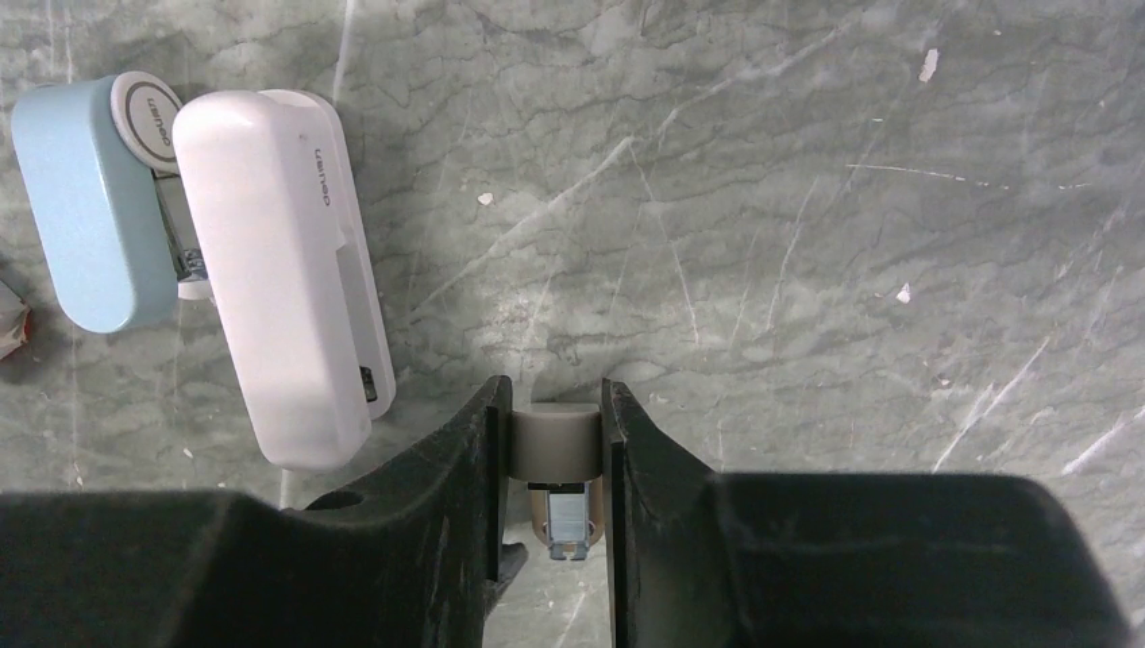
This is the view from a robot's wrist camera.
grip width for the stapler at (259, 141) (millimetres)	41
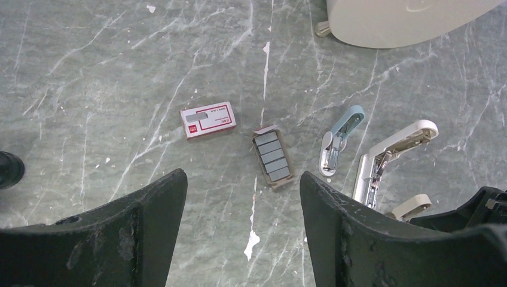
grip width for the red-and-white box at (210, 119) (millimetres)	37
